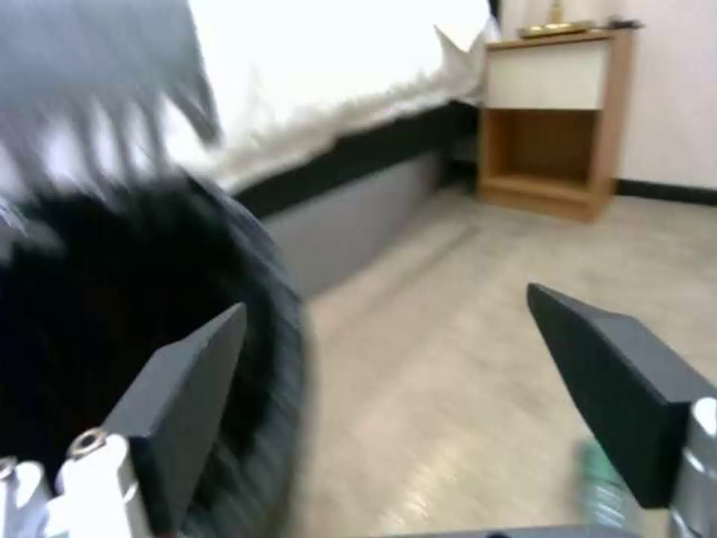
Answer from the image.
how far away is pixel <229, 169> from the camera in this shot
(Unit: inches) 27.8 in.
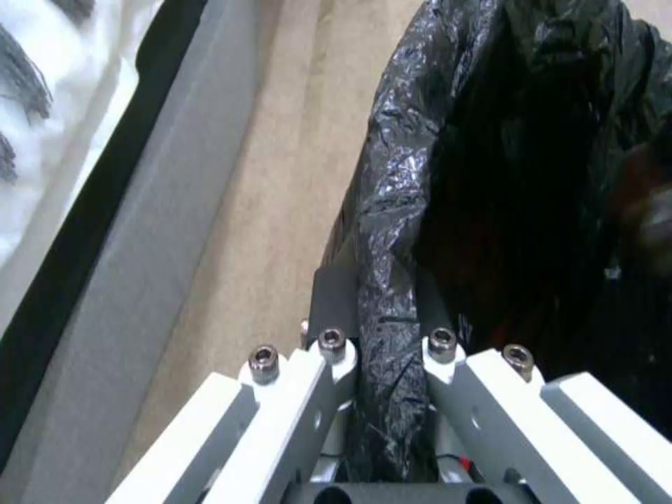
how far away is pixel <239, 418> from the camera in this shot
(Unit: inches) 3.3 in.
